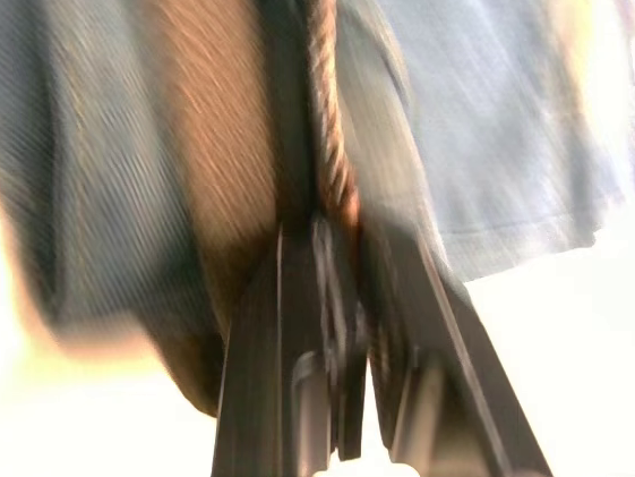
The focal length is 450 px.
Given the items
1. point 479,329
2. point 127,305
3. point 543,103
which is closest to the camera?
point 479,329

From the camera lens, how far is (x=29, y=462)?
88 mm

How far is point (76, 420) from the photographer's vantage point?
9.2 cm

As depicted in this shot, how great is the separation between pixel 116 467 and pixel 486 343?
8.2cm

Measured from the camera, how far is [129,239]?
0.084 m

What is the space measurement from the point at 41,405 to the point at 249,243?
5.4 cm

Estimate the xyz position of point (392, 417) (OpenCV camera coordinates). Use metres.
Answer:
(0.011, 0.027, 0.067)

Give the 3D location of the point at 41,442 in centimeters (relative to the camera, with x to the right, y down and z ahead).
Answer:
(-5.6, 4.1, 8.9)

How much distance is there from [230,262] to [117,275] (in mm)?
22

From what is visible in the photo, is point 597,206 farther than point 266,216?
Yes

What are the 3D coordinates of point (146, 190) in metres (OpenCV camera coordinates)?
(-0.032, -0.009, 0.084)

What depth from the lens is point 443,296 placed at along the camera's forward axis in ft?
0.223

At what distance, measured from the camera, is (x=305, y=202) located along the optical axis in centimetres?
8.8

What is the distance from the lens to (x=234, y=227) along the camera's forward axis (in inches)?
3.48

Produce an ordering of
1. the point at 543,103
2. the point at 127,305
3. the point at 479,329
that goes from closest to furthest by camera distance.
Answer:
the point at 479,329, the point at 127,305, the point at 543,103

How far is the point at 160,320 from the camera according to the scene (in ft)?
0.291

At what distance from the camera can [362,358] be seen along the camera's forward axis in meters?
0.070

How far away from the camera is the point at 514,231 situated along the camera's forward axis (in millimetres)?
200

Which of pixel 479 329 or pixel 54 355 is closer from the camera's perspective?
pixel 479 329

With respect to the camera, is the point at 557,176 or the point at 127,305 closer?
the point at 127,305

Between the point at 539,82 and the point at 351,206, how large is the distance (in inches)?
7.62

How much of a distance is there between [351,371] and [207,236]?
39mm
